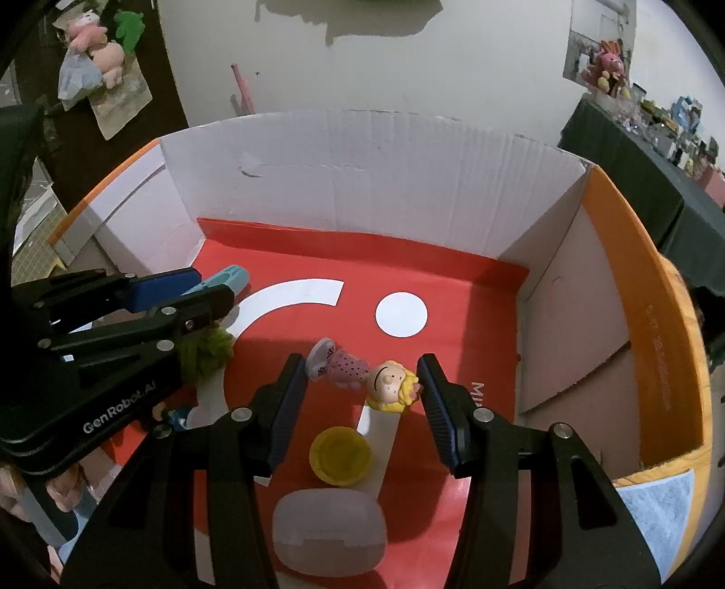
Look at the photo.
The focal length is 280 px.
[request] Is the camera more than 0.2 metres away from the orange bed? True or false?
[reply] Not in frame.
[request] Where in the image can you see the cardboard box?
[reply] (408, 150)
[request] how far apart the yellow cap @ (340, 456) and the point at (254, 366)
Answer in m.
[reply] 0.069
